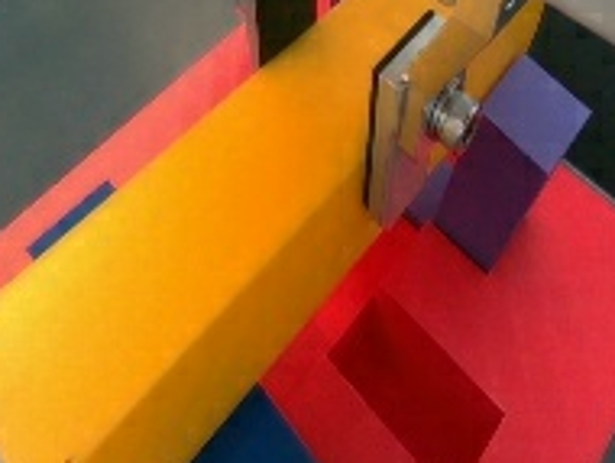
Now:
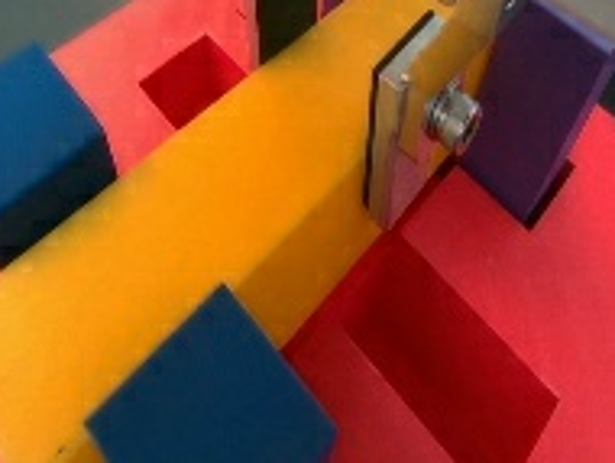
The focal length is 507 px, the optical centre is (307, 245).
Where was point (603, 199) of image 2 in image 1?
[550, 242]
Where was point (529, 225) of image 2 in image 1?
[490, 271]
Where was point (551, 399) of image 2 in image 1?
[498, 414]
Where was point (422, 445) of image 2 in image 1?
[396, 455]
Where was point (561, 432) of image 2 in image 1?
[505, 439]
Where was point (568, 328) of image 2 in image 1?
[514, 355]
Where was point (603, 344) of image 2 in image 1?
[543, 367]
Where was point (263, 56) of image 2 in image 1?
on the gripper
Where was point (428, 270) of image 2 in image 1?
[404, 313]
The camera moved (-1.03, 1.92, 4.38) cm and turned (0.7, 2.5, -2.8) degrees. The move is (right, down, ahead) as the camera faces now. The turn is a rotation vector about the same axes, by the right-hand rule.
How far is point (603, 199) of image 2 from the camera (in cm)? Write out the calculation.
Match in image 1: (550, 242)
Lens distortion: small, but non-square pixels can throw off triangulation
Estimated depth ≈ 18.2 cm
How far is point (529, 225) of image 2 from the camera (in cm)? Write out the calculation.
Match in image 1: (490, 271)
Lens distortion: small
With the camera's turn undone = (490, 271) rotated by (-0.7, -2.5, 2.8) degrees = (464, 285)
Shift in x = 464 - 529 = -65 px
Pixels from centre = 464 - 307 = 157 px
Depth = (focal length × move right - pixels from centre × move ahead) / shift = (507 × (-1.03) - 157 × 4.38) / (-65) = (-522.21 - 687.66) / (-65) = -1209.87 / (-65) = 18.6 cm
